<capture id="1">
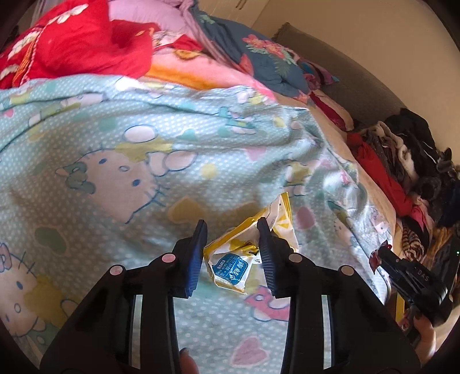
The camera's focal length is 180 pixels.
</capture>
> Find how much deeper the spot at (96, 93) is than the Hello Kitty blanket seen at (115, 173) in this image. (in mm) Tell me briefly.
25mm.
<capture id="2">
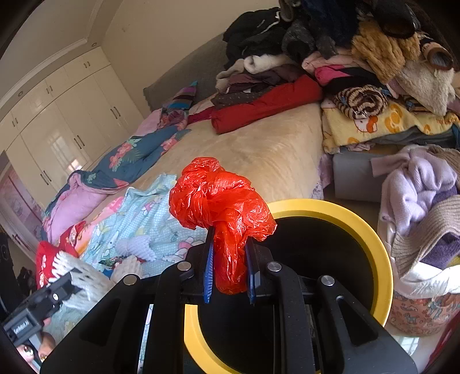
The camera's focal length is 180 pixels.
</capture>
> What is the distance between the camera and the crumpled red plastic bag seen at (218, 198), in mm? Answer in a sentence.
It's roughly 129mm from the lens.
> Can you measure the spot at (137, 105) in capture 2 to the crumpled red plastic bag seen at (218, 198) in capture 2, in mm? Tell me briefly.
~3313mm
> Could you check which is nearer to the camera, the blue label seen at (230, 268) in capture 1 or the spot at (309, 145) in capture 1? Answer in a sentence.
The closer one is the blue label seen at (230, 268) in capture 1.
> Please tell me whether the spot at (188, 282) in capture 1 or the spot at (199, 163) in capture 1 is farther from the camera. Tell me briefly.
Looks like the spot at (199, 163) in capture 1.
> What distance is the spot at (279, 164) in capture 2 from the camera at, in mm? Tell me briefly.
Maybe 447mm.
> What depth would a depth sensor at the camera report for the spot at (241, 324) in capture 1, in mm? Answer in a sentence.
It's 102mm away.
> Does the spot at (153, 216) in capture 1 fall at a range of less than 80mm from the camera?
no
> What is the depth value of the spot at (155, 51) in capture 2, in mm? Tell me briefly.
Close to 1581mm.
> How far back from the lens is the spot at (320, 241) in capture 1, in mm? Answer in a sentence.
I'd estimate 188mm.
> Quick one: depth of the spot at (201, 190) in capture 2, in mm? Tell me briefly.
Roughly 139mm.
